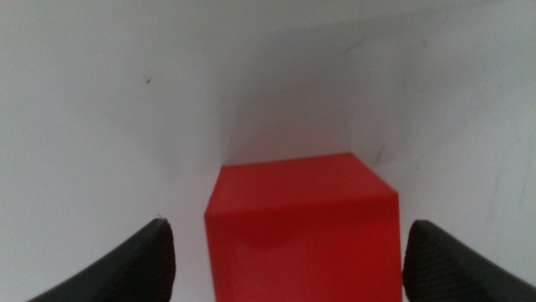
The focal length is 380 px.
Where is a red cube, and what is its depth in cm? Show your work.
Pixel: (303, 226)
Endpoints: (205, 227), (399, 227)
Size in pixels = 399 - 205 = 194 px
True size ≈ 5.4 cm
Depth = focal length * true size / size in pixels = 380 * 5.4 / 194 = 10.6 cm
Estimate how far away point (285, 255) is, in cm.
10.2
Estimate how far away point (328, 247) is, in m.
0.103
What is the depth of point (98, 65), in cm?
13.1
